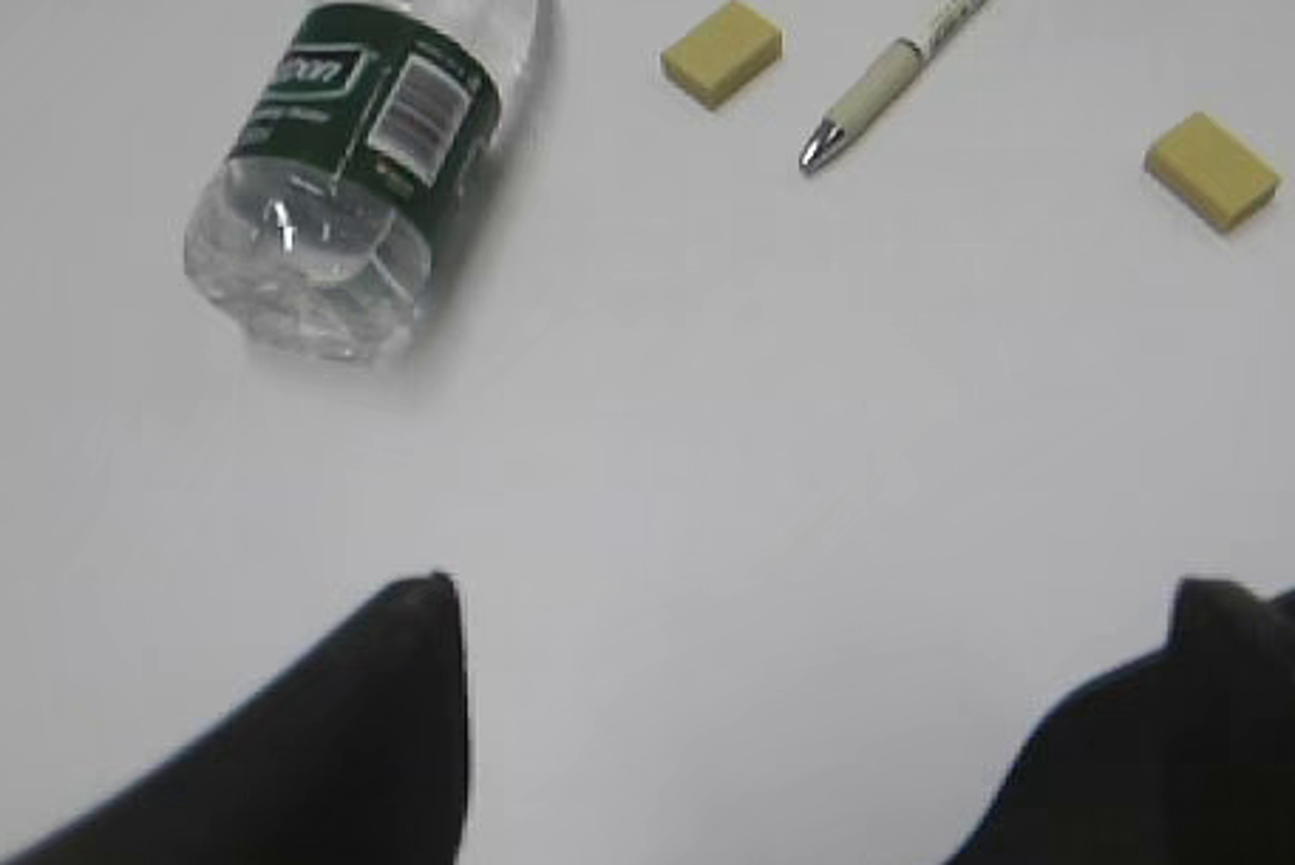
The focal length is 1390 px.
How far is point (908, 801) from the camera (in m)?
0.32
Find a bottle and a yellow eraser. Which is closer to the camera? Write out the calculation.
Bottle: at (318, 225), depth ≈ 34.7 cm
Yellow eraser: at (1202, 163), depth ≈ 40.7 cm
Depths: 34.7 < 40.7
Closer to the camera: bottle
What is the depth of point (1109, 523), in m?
0.36
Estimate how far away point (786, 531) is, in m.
0.36
